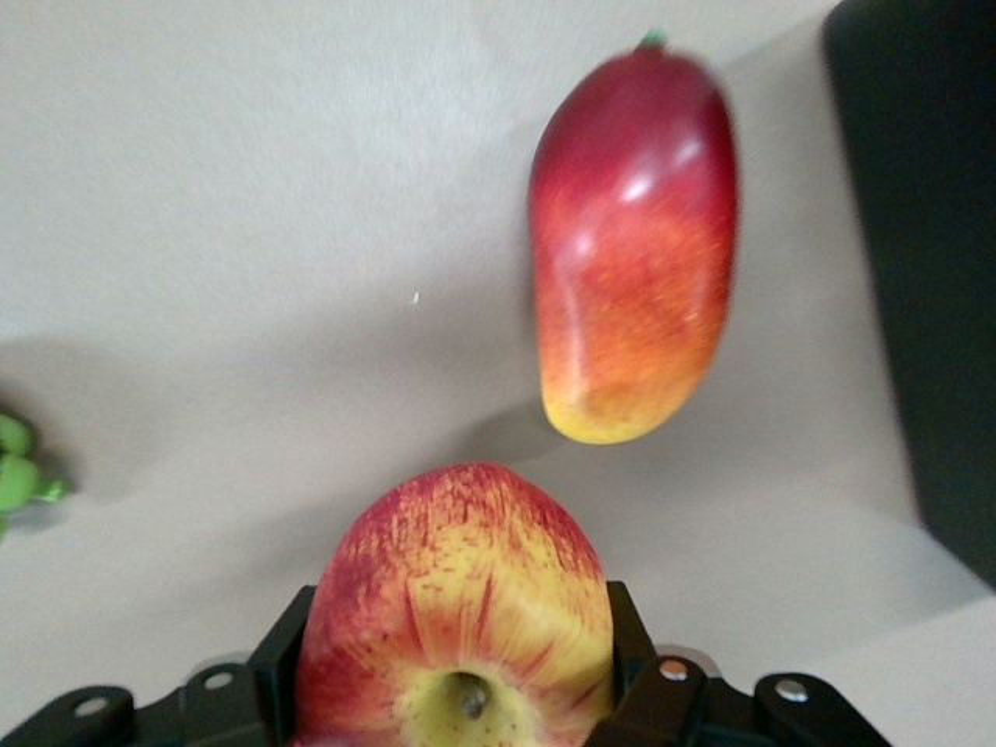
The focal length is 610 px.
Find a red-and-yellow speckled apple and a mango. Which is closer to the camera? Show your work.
Red-and-yellow speckled apple: at (456, 607), depth ≈ 11.1 cm
Mango: at (632, 251), depth ≈ 16.4 cm
Depths: 11.1 < 16.4
Closer: red-and-yellow speckled apple
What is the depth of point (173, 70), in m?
0.190
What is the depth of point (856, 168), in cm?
21.2
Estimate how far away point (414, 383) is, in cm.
22.5
